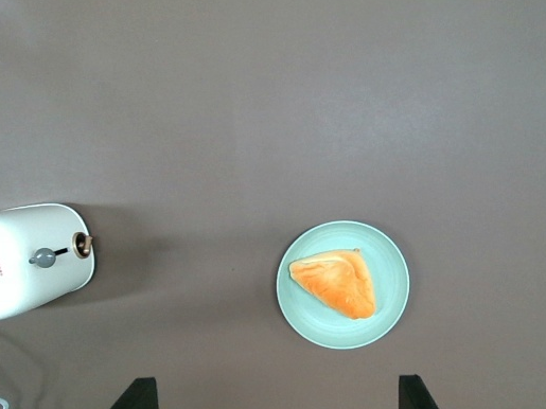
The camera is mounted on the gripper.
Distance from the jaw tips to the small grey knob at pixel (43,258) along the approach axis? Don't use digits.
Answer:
Thirty-three centimetres
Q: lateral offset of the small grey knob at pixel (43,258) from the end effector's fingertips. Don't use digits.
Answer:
Left: thirty-one centimetres
